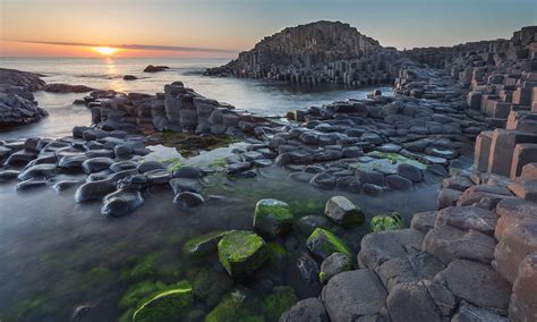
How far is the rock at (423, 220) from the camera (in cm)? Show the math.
Opposite edges: (410, 221), (435, 221)
True size ~ 30.3 cm
Size in pixels = 435 - 410 = 25 px
Focal length ~ 340 px
Distance = focal length * true size / size in pixels = 340 * 30.3 / 25 = 412.1 cm
